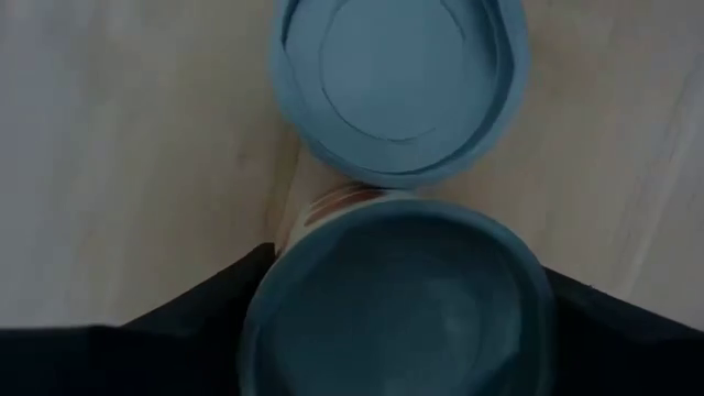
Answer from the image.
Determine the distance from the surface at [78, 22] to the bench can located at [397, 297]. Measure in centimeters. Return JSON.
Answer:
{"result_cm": 11.9}
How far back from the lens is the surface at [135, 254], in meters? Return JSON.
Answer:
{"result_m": 0.115}
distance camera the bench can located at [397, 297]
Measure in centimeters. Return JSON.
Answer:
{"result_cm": 8.2}
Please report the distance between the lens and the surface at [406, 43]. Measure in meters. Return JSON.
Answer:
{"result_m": 0.093}
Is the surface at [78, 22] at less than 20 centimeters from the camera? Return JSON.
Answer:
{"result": true}
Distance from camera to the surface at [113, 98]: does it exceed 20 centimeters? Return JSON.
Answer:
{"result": false}
